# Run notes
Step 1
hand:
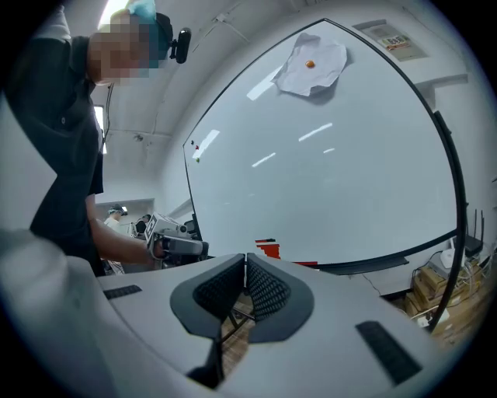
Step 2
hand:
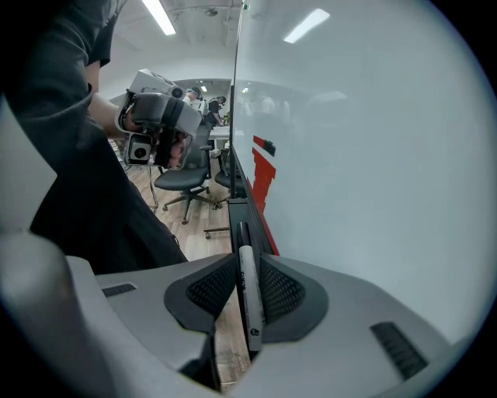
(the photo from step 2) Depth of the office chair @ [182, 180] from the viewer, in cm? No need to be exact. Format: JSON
{"result_cm": 106}

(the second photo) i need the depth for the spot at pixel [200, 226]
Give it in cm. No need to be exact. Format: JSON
{"result_cm": 126}

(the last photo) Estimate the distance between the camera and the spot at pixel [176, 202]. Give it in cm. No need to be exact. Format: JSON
{"result_cm": 151}

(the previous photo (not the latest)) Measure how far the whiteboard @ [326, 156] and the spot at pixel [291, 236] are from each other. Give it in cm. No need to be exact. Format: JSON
{"result_cm": 27}

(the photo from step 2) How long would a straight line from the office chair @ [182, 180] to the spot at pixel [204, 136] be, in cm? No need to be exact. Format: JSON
{"result_cm": 69}

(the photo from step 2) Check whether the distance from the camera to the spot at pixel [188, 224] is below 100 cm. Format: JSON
{"result": false}

